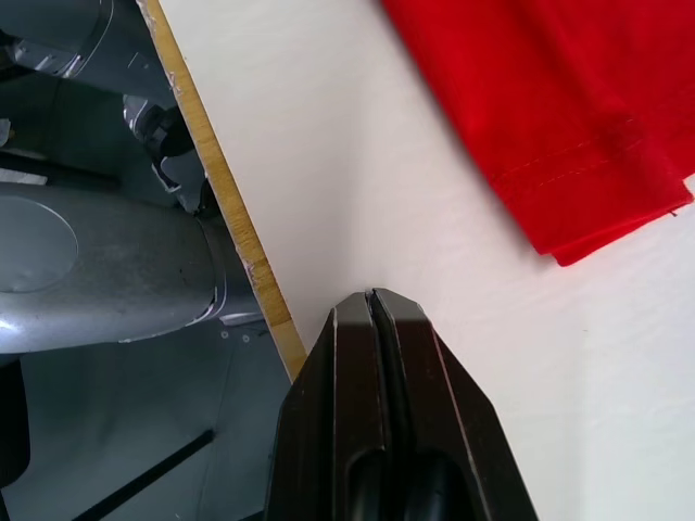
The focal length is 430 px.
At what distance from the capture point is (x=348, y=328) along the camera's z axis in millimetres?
75

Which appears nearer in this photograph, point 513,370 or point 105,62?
point 513,370

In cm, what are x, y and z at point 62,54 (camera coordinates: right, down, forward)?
(-22.6, -16.1, 33.3)

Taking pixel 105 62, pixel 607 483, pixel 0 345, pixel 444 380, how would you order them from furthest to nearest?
pixel 105 62
pixel 0 345
pixel 607 483
pixel 444 380

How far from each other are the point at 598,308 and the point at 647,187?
31 millimetres

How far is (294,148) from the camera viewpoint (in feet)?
0.357

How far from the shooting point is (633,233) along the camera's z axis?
0.104m

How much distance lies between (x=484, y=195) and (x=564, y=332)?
39mm

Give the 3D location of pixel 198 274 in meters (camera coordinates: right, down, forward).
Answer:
(-0.102, 0.011, 0.290)

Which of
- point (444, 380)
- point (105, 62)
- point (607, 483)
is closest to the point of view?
point (444, 380)

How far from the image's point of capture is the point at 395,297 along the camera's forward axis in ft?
0.295

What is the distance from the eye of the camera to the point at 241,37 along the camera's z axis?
11.4 cm

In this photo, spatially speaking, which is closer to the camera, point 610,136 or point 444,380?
point 444,380

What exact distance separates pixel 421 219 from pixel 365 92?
36mm

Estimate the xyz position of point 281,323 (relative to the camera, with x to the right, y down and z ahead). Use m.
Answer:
(-0.016, 0.016, 0.103)

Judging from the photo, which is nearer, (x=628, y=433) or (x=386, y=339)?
(x=386, y=339)

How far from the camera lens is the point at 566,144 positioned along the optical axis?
0.343 ft

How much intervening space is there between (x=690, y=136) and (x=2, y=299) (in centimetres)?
26.5

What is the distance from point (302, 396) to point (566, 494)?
0.267 feet

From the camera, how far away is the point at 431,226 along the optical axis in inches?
4.15

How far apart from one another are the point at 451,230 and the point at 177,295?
22.1cm

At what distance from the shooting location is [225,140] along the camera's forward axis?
0.359ft

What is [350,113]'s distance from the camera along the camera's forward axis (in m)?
0.109
